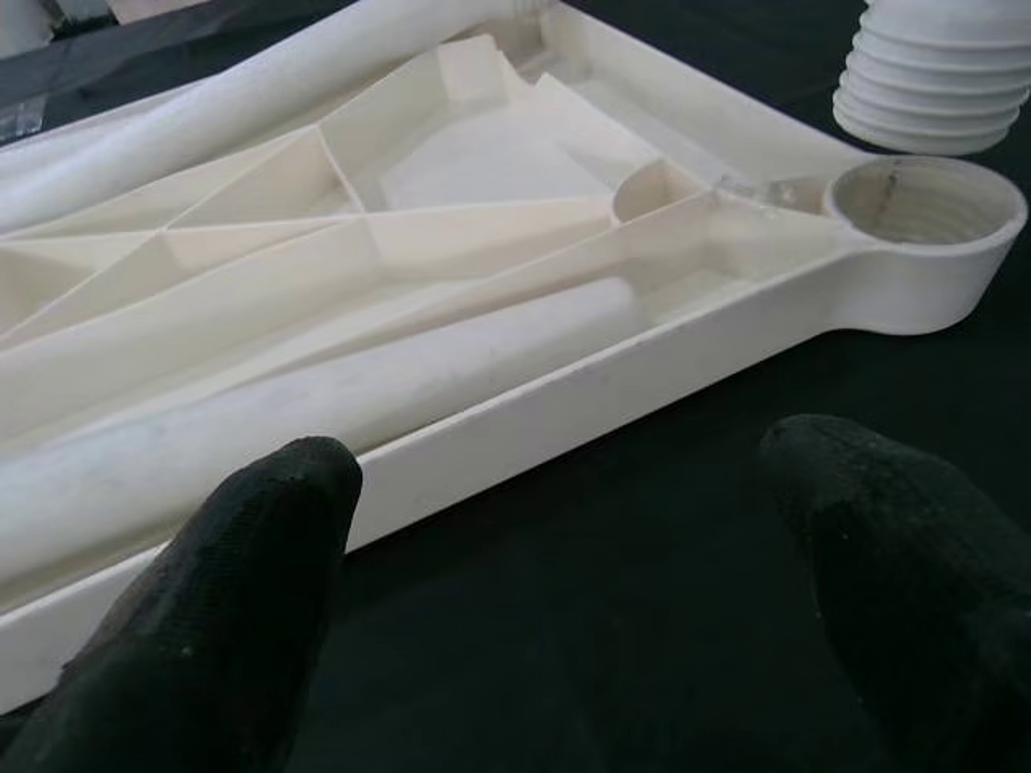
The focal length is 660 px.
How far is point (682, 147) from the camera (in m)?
0.297
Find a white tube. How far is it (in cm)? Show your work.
Location: (374, 33)
Edges: (239, 65), (268, 126)
Size in pixels = sqrt((268 - 239)^2 + (126 - 65)^2) = 68 px
True size ≈ 3.2 cm
Depth = focal length * true size / size in pixels = 660 * 3.2 / 68 = 31.1 cm
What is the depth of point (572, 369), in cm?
16.8
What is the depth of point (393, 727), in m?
0.150
